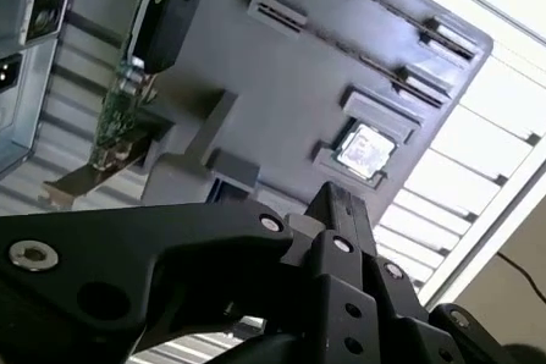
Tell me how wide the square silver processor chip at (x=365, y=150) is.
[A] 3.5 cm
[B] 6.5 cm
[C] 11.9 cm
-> A
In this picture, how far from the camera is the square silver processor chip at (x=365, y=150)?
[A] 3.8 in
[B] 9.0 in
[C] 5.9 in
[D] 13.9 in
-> D
